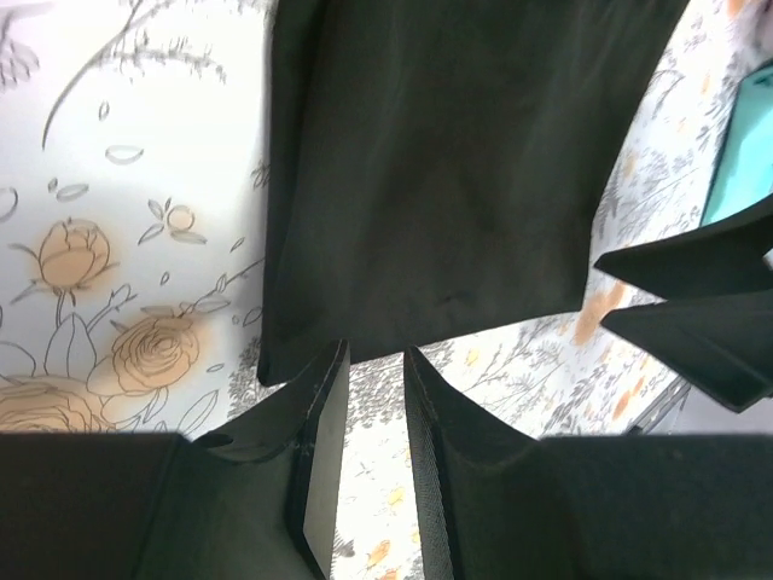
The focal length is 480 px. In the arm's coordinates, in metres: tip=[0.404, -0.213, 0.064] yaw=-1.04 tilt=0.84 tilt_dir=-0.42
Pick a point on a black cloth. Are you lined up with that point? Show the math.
Black cloth: at (449, 148)
Where the gripper would land if it went straight down: (314, 316)
Error right in the image ≈ 0.066 m
Error up in the image ≈ 0.053 m
Image right, in the arm's axes = (cos(yaw), sin(yaw)) = (cos(-1.04), sin(-1.04)) = (0.506, -0.862)
Image up, in the arm's axes = (-sin(yaw), cos(yaw)) = (0.862, 0.506)
Move = error right * image right + error up * image up = 0.066 * (0.506, -0.862) + 0.053 * (0.862, 0.506) = (0.079, -0.030) m
New position = tip + move = (0.404, -0.213) + (0.079, -0.030) = (0.483, -0.243) m
Length of the move = sqrt(0.079^2 + (-0.030)^2) = 0.085 m
Lined up (within 0.02 m)? 0.085 >= 0.02, so no
